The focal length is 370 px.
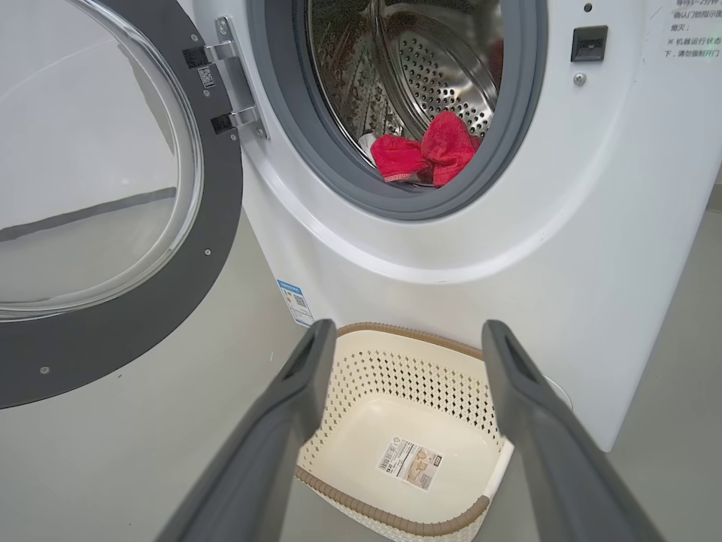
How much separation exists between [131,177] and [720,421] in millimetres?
826

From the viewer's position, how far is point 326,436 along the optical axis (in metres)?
0.550

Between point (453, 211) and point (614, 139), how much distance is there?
0.564ft

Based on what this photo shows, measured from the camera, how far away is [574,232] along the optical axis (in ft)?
1.006

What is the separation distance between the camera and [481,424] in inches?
19.78

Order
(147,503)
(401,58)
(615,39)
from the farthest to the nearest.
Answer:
(401,58), (147,503), (615,39)

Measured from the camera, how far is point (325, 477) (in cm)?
50.8

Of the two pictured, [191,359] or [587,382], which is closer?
[587,382]

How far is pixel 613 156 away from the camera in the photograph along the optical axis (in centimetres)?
26.0

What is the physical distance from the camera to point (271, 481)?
0.063 metres

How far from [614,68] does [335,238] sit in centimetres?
38.0

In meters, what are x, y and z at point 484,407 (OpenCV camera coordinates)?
(0.171, 0.191, 0.489)

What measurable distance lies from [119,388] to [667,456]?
3.169 ft

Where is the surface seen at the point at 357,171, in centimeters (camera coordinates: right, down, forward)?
(-0.5, -13.2, 50.9)

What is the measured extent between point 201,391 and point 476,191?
0.629m

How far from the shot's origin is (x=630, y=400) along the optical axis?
359mm

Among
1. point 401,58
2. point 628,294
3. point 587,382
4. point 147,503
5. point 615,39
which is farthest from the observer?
point 401,58

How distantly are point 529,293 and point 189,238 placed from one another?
0.407 meters

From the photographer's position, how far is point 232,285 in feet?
3.322

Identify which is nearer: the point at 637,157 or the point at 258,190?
the point at 637,157

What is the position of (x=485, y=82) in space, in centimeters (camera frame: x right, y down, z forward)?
(21.3, -32.4, 64.3)

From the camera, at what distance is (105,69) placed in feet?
1.370

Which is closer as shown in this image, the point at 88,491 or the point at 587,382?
the point at 587,382
